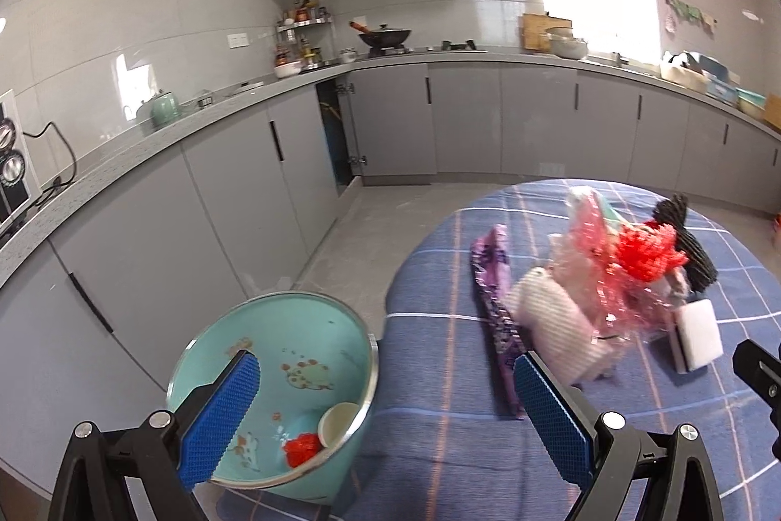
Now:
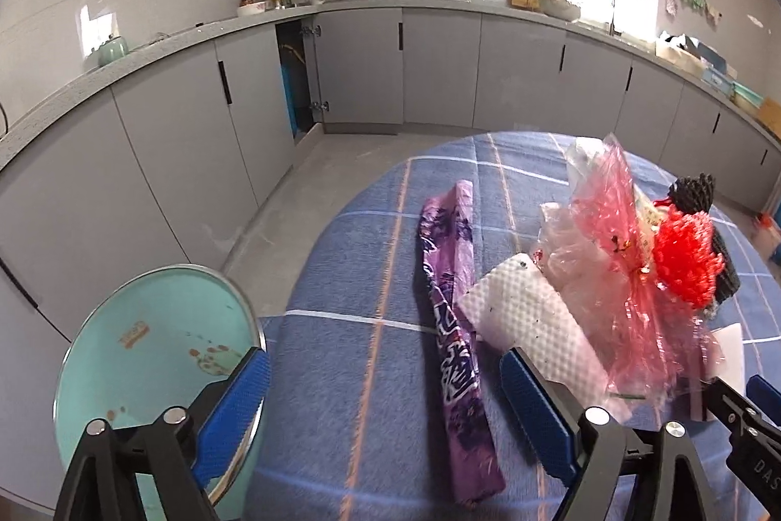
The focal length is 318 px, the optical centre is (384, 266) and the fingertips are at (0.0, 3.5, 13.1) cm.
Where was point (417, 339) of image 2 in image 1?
[478, 325]
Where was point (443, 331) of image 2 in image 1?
[494, 316]
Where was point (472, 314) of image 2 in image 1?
[510, 307]
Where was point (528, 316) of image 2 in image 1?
[544, 302]
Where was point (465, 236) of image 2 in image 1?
[502, 260]
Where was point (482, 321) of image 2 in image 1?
[517, 310]
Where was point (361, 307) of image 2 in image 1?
[440, 308]
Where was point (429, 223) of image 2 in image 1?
[478, 255]
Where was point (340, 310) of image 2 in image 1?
[427, 311]
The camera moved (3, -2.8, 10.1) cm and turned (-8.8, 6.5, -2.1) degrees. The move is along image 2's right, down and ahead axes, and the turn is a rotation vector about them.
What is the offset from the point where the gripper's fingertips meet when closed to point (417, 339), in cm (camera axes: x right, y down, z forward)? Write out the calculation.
Same point in image 1: (478, 325)
Lens distortion: small
Without the rotation = (478, 325) rotated by (8.8, -6.5, 2.1) degrees = (437, 277)
Parallax in y = 277 − 339 = -62 px
Pixels from centre = 277 − 266 = 11 px
Depth = (focal length × move down − pixels from centre × move ahead) / parallax = (318 × (-2.8) − 11 × 10.1) / (-62) = (-890.4 − 111.1) / (-62) = -1001.5 / (-62) = 16.2 cm
Right of the camera = (x − centre x) × depth / focal length = (417 − 384) × 16.2 / 318 = 1.7 cm
Down from the camera = (y − centre y) × depth / focal length = (339 − 266) × 16.2 / 318 = 3.7 cm
From the fingertips = (right, down, depth) − fingertips = (1.7, 3.7, 16.2) − (0.0, 3.5, 13.1) = (1.7, 0.2, 3.1) cm
Between the fingers? no
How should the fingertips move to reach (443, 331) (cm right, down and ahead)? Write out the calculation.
Same point in image 1: (494, 316)
Lens distortion: small
Without the rotation = (494, 316) rotated by (8.8, -6.5, 2.1) degrees = (453, 269)
Parallax in y = 269 − 331 = -62 px
Pixels from centre = 269 − 266 = 3 px
Depth = (focal length × move down − pixels from centre × move ahead) / parallax = (318 × (-2.8) − 3 × 10.1) / (-62) = (-890.4 − 30.3) / (-62) = -920.7 / (-62) = 14.9 cm
Right of the camera = (x − centre x) × depth / focal length = (443 − 384) × 14.9 / 318 = 2.8 cm
Down from the camera = (y − centre y) × depth / focal length = (331 − 266) × 14.9 / 318 = 3.0 cm
From the fingertips = (right, down, depth) − fingertips = (2.8, 3.0, 14.9) − (0.0, 3.5, 13.1) = (2.8, -0.5, 1.8) cm
Between the fingers? no
